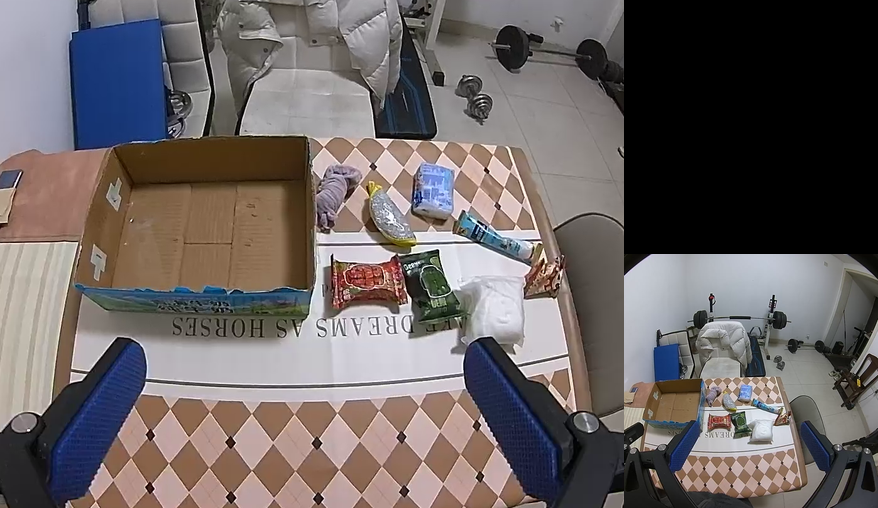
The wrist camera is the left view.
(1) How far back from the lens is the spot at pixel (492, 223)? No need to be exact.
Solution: Close to 25 inches.
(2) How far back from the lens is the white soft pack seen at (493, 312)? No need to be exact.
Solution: Close to 20 inches.
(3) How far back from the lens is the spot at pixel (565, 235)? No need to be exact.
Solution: Close to 24 inches.
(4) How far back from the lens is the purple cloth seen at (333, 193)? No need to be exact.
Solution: Close to 24 inches.
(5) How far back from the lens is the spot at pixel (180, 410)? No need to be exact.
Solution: Close to 19 inches.
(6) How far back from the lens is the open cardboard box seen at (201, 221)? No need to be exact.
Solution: Close to 24 inches.
